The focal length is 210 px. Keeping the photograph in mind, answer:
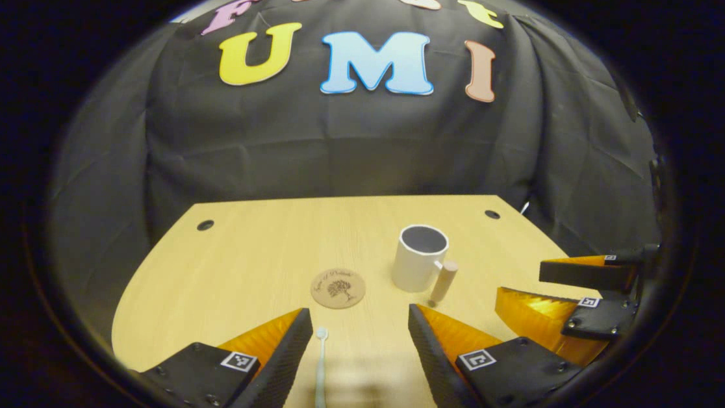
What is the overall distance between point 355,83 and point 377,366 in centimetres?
85.4

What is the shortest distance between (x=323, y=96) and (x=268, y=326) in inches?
29.50

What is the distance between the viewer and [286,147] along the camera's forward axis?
0.704 meters

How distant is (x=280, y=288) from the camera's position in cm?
33.9

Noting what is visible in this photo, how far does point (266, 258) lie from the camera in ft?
1.353

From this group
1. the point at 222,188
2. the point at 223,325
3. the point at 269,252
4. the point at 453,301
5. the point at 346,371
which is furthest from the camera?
the point at 222,188

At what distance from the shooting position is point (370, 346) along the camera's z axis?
24.0cm

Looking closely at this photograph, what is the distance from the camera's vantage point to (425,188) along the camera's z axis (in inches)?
33.12

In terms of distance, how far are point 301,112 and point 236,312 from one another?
0.702 metres

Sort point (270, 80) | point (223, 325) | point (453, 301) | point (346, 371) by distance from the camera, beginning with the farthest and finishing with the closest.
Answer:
point (270, 80) > point (453, 301) > point (223, 325) > point (346, 371)

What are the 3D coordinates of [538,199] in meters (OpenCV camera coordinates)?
(0.892, -0.048, 0.776)

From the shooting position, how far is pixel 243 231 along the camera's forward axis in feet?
1.640

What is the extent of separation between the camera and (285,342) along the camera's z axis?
8.2 cm

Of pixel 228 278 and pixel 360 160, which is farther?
pixel 360 160

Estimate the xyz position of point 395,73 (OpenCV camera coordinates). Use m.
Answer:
(0.121, -0.542, 0.608)

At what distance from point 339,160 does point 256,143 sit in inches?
12.84

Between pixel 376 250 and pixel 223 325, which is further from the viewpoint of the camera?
pixel 376 250

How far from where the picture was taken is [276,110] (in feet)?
2.079

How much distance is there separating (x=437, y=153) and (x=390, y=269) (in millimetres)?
583

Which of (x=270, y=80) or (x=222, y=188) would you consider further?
(x=222, y=188)

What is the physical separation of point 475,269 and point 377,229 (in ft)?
0.902

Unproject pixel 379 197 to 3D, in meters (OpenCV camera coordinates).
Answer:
(0.061, -0.025, 0.736)

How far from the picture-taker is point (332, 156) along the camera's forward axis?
741 mm
